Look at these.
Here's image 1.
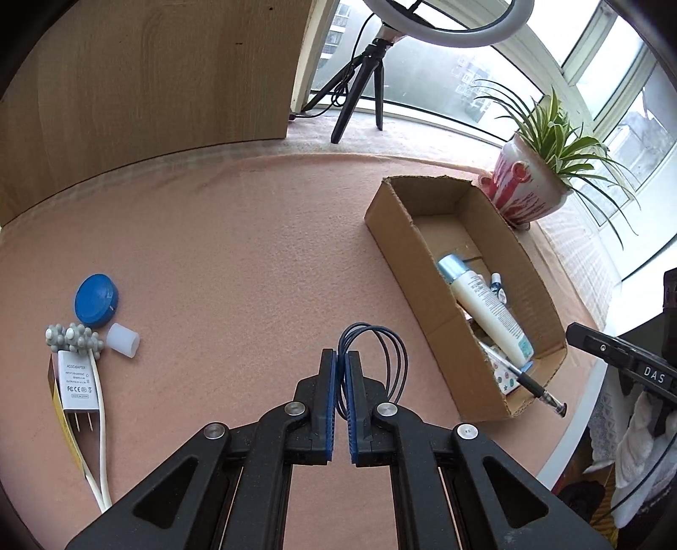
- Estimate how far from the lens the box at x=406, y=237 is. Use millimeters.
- 232 millimetres
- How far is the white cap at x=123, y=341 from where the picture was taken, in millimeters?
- 150 millimetres
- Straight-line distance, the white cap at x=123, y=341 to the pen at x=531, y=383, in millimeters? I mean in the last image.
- 347 millimetres
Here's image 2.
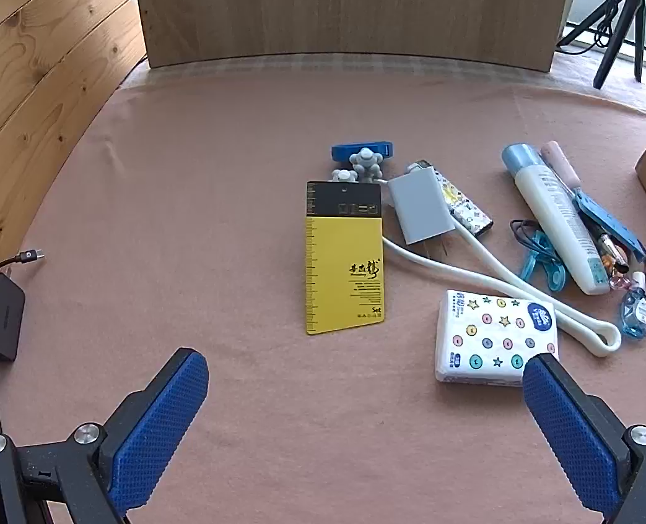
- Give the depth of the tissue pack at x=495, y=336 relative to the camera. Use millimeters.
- 203 millimetres
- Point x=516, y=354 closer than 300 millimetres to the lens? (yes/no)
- yes
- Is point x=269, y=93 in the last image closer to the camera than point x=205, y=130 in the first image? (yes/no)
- no
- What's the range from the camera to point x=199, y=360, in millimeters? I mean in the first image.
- 178 millimetres
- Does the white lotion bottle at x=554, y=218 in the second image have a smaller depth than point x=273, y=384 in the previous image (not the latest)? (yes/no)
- no
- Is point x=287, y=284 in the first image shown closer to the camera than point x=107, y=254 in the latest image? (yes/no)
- yes
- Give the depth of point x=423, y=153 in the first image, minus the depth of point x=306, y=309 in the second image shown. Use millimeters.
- 205 millimetres
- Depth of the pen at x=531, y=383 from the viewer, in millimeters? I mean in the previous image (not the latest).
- 175 millimetres
